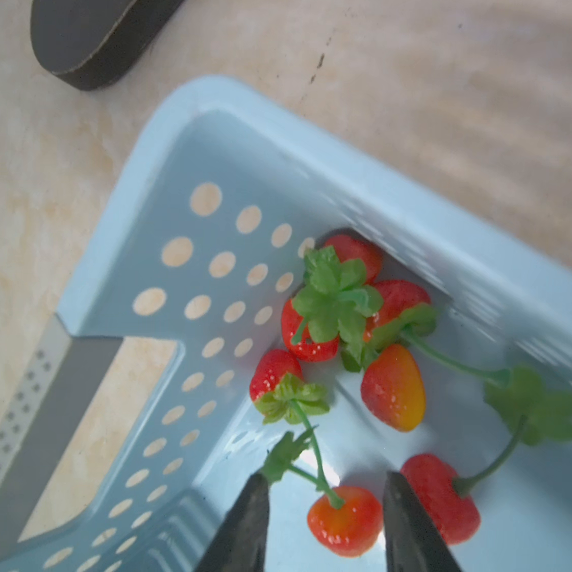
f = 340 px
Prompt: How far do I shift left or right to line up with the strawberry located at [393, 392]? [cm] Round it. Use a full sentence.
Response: The off-center distance of the strawberry located at [393, 392] from the gripper centerline is 2 centimetres to the right.

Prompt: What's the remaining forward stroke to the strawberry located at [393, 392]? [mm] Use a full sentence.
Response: Projected onto the approach axis, the distance from the fingertips to the strawberry located at [393, 392] comes to 18 millimetres.

